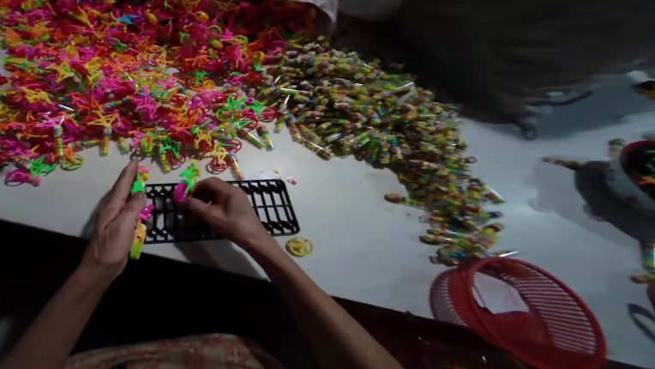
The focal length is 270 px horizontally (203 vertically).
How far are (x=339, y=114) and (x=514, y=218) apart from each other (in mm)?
330

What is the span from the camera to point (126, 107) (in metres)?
0.34

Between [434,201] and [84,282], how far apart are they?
20.01 inches

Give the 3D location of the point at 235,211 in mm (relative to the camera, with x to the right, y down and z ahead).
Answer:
(-91, 43, 301)

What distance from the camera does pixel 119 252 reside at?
0.691 feet

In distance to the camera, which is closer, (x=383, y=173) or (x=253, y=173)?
(x=253, y=173)

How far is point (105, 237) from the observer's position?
0.20 m

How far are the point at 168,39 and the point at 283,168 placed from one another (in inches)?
15.93

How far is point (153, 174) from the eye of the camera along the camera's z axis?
1.149 feet

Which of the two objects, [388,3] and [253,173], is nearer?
[253,173]

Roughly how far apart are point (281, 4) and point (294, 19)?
0.05 m

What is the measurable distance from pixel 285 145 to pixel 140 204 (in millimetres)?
299

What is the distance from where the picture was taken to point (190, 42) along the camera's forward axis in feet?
1.38

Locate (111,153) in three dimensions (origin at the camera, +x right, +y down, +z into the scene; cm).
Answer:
(-29.7, -5.0, 32.3)

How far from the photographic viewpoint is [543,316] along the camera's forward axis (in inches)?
21.54

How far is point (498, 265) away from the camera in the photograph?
0.54 metres

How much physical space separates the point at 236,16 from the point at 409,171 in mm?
493

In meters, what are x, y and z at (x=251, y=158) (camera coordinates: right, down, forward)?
(-0.106, -0.050, 0.441)

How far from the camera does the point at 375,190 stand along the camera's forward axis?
1.751ft

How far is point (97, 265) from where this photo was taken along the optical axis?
19.7 cm
